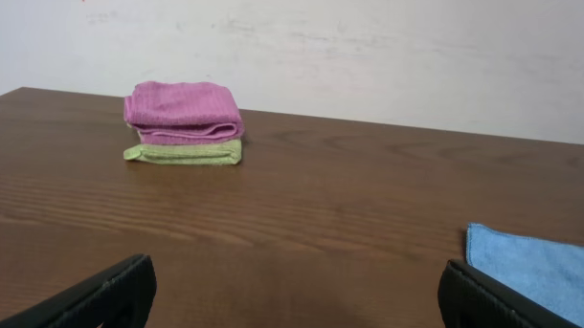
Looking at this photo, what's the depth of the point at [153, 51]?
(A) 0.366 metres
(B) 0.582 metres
(B) 0.582 metres
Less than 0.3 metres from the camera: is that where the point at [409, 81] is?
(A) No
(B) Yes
(A) No
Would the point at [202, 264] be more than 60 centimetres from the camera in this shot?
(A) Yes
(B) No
(B) No
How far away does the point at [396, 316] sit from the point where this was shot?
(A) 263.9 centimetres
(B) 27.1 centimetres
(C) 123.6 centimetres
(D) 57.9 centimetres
(B) 27.1 centimetres
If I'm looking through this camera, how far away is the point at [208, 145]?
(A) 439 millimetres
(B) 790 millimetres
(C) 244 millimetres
(A) 439 millimetres
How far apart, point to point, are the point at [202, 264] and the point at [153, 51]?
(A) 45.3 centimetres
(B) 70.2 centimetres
(A) 45.3 centimetres
